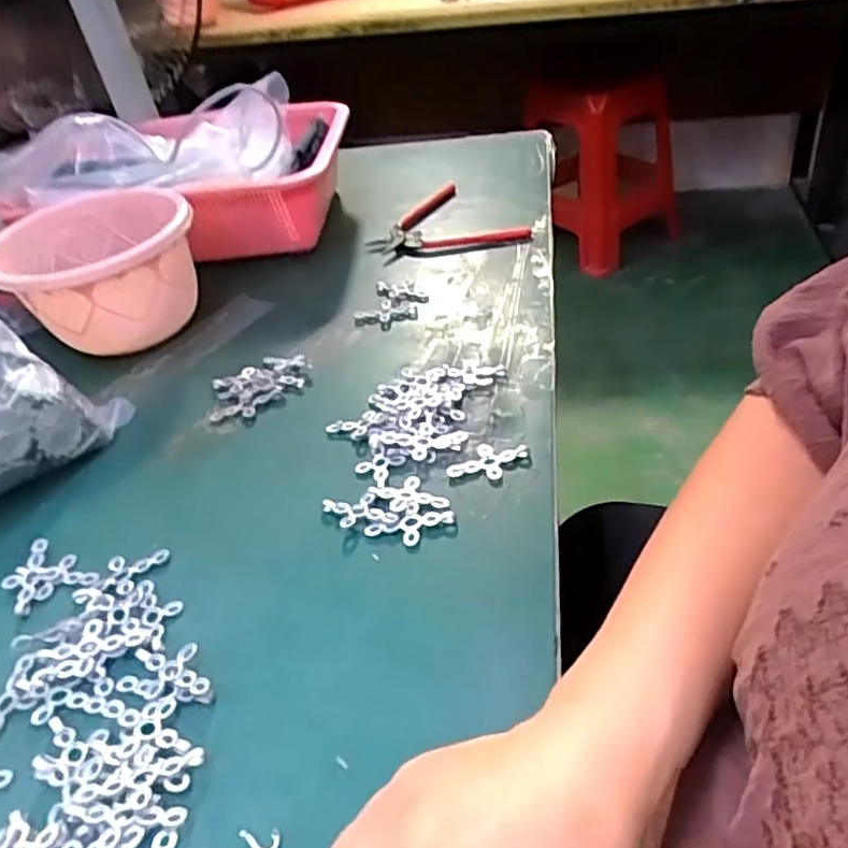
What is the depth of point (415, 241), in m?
0.66
